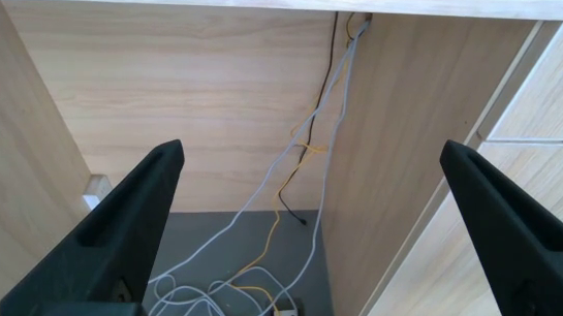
Along the camera's viewing axis, the surface at (291, 231) is 1152 millimetres out.
Along the camera's viewing axis, the surface at (340, 308) is 931 millimetres out.
Along the camera's viewing axis, the surface at (65, 104) is 888 millimetres out.
Along the camera's viewing axis, the surface at (446, 79) is 429 millimetres out.
